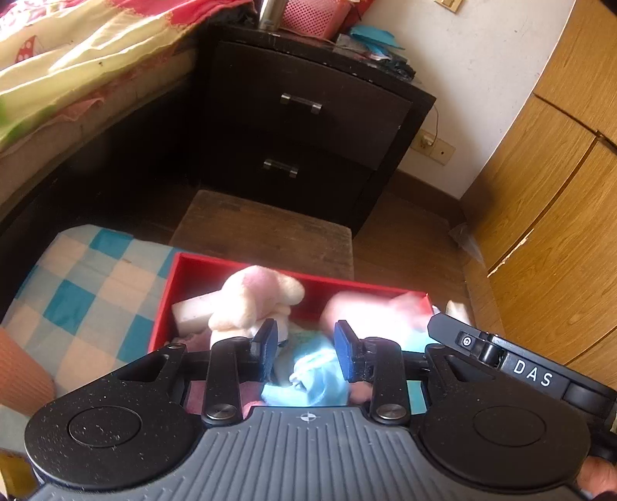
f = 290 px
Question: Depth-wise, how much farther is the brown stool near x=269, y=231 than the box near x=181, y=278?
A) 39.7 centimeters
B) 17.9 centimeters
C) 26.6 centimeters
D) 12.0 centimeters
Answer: B

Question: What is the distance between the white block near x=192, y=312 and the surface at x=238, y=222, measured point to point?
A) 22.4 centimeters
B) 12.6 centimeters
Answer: A

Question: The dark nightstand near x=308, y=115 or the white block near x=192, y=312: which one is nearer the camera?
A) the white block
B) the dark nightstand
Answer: A

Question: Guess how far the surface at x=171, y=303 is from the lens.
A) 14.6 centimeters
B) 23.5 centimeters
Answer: B

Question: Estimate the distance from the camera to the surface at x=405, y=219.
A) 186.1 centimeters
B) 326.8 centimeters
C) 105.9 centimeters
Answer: C

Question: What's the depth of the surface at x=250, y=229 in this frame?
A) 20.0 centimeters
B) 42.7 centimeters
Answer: B

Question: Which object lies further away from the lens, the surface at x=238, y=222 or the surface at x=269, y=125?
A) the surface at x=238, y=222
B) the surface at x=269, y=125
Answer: B

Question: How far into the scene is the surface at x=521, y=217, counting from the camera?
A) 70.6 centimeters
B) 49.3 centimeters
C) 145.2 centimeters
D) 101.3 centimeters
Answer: A

